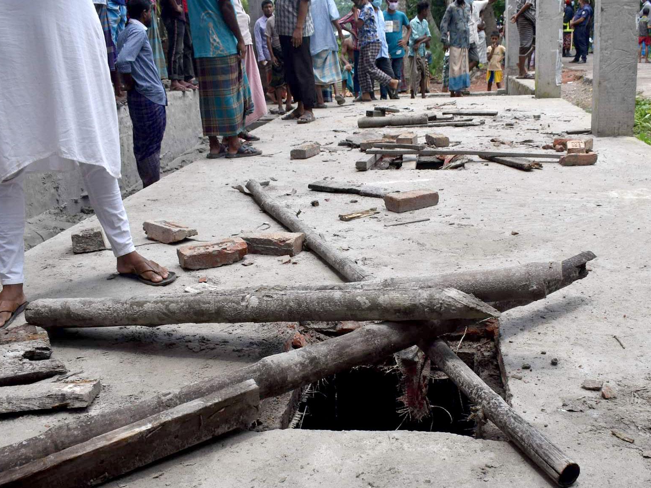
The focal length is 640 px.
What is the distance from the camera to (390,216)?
4.12 m

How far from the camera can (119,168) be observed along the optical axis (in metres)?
3.08

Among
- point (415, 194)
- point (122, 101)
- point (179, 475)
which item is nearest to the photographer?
point (179, 475)

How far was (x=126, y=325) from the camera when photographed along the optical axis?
2552mm

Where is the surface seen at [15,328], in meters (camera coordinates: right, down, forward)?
(-1.23, 0.33, 2.57)

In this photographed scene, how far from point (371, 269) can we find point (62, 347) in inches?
56.8

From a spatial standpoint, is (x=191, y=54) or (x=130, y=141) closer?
(x=130, y=141)

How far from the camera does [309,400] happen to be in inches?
109

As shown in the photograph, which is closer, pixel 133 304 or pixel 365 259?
pixel 133 304

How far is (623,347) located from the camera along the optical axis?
2.28 metres

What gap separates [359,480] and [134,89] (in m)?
4.34

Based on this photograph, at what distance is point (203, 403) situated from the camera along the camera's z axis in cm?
182

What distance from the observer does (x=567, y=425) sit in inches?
73.6

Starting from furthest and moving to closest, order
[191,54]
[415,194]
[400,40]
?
[400,40] → [191,54] → [415,194]

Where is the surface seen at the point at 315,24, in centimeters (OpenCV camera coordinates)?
(-16, -353, 1024)

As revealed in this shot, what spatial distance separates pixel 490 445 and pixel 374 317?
60 cm

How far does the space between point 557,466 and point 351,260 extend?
5.69ft

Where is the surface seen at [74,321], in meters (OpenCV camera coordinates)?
(-1.01, 0.31, 2.60)

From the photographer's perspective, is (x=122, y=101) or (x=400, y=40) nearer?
(x=122, y=101)

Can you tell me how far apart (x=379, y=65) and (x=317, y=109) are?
181 cm

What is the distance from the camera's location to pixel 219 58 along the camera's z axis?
609cm

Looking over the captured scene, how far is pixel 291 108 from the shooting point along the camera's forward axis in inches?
443

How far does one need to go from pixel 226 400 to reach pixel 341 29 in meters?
9.54
